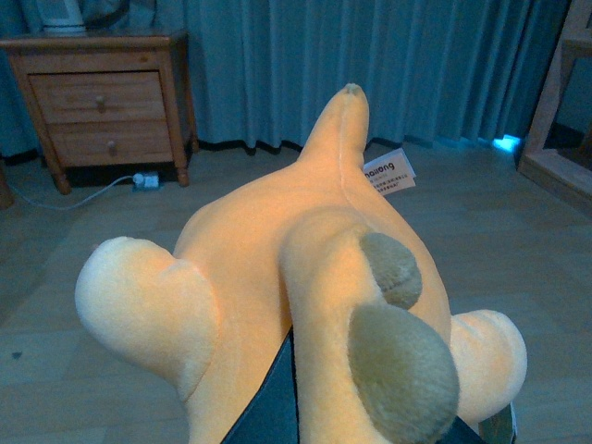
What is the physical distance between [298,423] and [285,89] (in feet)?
5.206

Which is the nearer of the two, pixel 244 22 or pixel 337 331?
pixel 337 331

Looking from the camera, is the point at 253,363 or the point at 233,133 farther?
the point at 233,133

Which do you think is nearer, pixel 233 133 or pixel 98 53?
pixel 98 53

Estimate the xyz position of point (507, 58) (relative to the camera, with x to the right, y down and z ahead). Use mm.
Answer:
(862, -684, 1488)

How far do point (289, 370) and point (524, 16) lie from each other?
5.955 ft

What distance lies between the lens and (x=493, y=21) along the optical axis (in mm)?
1445

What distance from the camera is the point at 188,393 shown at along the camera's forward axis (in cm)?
12.2

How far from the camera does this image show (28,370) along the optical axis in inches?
28.20

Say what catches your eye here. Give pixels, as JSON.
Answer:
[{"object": "white label", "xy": [388, 174]}, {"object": "toy", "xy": [277, 251]}, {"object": "floor", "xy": [84, 361]}]

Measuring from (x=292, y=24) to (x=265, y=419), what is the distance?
1.562 m

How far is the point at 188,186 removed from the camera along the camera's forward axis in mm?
1337

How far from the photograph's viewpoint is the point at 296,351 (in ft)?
0.225

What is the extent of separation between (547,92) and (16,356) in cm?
180.0

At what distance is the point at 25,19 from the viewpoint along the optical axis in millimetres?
1238

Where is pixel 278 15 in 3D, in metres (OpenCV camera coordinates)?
(-0.065, -0.797, 1.381)

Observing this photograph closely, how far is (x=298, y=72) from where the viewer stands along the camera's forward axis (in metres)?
1.502

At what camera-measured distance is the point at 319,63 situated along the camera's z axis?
1.496 metres
